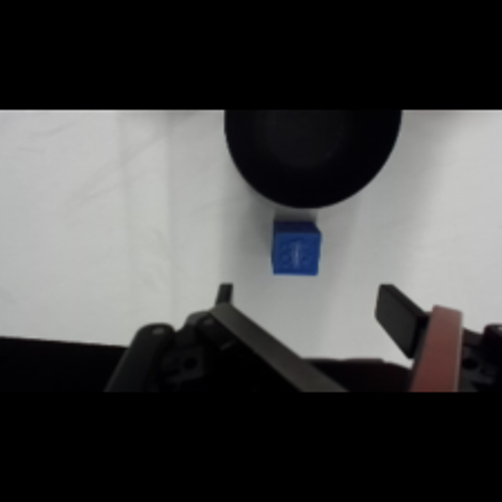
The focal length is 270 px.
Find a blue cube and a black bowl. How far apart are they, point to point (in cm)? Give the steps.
Blue cube: at (299, 245), depth ≈ 32.5 cm
Black bowl: at (312, 155), depth ≈ 33.3 cm
Gap across the image ≈ 11.2 cm
Depth gap = 33.3 - 32.5 = 0.8 cm
Total distance = √(gap across the image² + depth gap²) = √(11.2² + 0.8²) = 11.2 cm
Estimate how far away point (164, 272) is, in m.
0.40
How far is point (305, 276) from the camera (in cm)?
39.2
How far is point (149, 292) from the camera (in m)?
0.41
